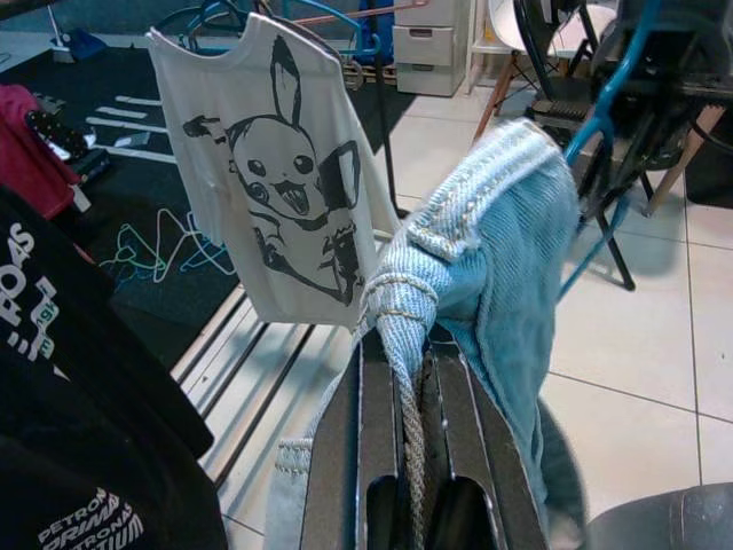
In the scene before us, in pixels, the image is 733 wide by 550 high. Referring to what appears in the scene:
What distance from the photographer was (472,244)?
103 mm

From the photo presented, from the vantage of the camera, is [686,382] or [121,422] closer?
[121,422]

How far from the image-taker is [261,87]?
2.120 feet

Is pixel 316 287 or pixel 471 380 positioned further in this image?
pixel 316 287

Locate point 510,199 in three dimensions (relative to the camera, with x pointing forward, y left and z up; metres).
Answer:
(0.112, -0.033, 0.017)

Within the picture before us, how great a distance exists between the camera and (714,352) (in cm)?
107.6

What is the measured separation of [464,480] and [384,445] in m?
0.012

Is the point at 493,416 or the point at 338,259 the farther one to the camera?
the point at 338,259

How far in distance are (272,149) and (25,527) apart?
20.81 inches

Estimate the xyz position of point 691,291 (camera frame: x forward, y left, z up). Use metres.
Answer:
(1.205, -0.833, -0.057)

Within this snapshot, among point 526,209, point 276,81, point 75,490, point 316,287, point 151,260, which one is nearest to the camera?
point 526,209

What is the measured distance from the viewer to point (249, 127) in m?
0.689

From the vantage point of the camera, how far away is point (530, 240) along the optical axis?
0.402 ft

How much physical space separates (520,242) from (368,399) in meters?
0.064

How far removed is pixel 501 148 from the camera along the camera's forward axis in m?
0.119

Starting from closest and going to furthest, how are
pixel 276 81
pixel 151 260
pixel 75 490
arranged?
pixel 75 490 < pixel 276 81 < pixel 151 260

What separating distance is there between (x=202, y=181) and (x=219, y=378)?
1.818 feet

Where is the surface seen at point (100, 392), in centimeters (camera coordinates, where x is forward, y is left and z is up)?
(52.9, 31.2, -14.1)

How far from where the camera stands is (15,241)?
45.8cm

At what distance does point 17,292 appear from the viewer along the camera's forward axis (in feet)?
1.471

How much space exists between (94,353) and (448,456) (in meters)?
0.577

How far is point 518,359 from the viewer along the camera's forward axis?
0.130m

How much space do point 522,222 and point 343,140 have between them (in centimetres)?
57.2
